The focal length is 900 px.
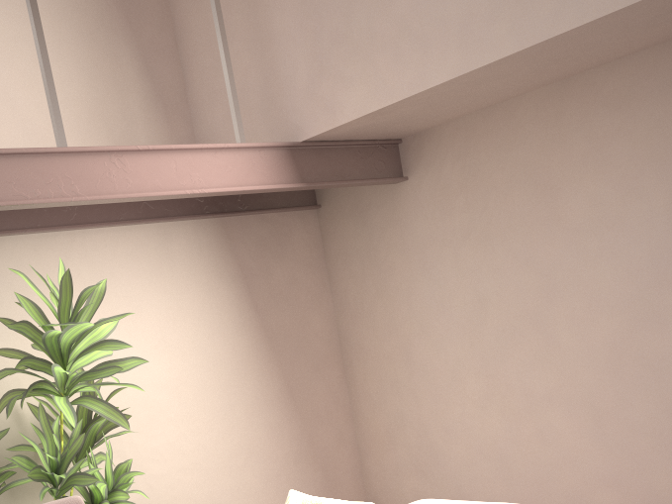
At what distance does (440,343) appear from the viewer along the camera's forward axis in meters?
4.75

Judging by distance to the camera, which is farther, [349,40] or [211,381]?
[211,381]

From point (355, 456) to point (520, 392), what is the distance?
4.22 ft

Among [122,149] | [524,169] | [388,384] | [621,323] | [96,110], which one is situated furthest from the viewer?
[388,384]

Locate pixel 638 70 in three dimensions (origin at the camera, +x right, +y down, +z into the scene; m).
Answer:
(1.22, -0.70, 3.88)

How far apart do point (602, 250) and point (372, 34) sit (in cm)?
134

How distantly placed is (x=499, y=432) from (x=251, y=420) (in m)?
1.33

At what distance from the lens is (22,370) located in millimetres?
3531

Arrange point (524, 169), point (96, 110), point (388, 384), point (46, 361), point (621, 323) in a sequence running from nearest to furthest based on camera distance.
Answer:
point (46, 361)
point (621, 323)
point (524, 169)
point (96, 110)
point (388, 384)

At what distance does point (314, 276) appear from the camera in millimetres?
5281

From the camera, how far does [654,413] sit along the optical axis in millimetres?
3884

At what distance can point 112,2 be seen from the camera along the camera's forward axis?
4.82m

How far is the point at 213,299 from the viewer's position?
4786 millimetres

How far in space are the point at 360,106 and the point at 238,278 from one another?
1.29 m

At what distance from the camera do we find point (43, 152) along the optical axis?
138 inches

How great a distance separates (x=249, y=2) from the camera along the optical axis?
457cm

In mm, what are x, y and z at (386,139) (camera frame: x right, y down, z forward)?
(253, -549, 4763)

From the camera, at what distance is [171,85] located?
4.97 m

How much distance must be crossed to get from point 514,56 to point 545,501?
82.7 inches

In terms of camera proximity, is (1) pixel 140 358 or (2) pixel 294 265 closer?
(1) pixel 140 358

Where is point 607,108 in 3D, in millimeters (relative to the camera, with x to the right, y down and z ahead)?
(1132, -578, 3994)

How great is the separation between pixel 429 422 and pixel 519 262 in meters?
1.06

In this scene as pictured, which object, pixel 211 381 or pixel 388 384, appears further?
pixel 388 384
